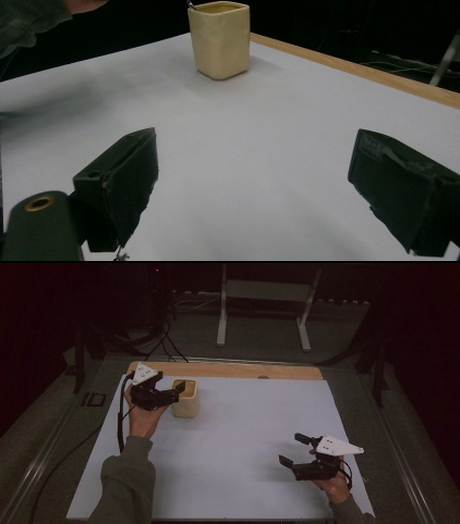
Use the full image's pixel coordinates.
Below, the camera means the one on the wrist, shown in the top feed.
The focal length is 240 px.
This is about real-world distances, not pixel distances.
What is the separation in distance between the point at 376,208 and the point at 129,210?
8.1 cm

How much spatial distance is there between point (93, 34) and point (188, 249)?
0.63 meters

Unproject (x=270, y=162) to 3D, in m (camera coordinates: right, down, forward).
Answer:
(0.045, 0.035, 0.258)

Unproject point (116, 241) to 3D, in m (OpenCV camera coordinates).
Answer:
(-0.032, 0.032, 0.067)

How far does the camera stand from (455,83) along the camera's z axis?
1506 millimetres

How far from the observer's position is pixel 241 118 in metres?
0.33

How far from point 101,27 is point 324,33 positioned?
1.28 metres

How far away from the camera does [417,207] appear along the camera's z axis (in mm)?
64

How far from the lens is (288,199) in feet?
0.73

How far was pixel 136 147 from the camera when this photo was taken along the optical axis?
0.253ft

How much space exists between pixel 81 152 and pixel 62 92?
0.648 ft

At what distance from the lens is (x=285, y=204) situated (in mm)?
217

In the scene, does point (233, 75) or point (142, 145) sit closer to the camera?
point (142, 145)

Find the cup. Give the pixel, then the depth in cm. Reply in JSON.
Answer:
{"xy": [219, 42], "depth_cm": 36.6}

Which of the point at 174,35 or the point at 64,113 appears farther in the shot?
the point at 174,35

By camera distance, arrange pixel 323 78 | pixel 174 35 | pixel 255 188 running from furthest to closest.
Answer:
1. pixel 174 35
2. pixel 323 78
3. pixel 255 188

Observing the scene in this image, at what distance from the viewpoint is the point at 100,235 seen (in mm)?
65

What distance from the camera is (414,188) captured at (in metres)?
0.07
